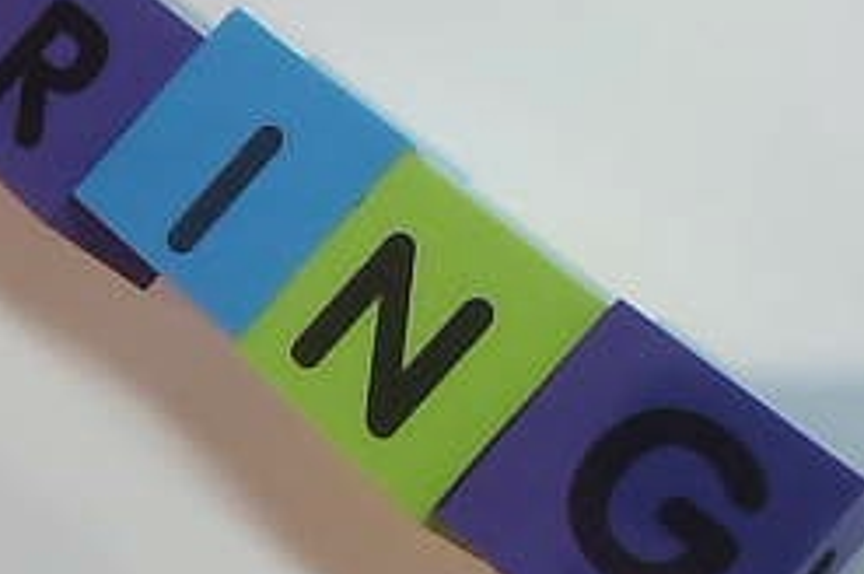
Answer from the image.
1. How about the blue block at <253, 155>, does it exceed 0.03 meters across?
yes
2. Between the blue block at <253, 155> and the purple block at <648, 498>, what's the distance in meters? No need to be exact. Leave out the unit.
0.10
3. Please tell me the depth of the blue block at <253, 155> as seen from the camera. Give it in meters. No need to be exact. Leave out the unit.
0.31
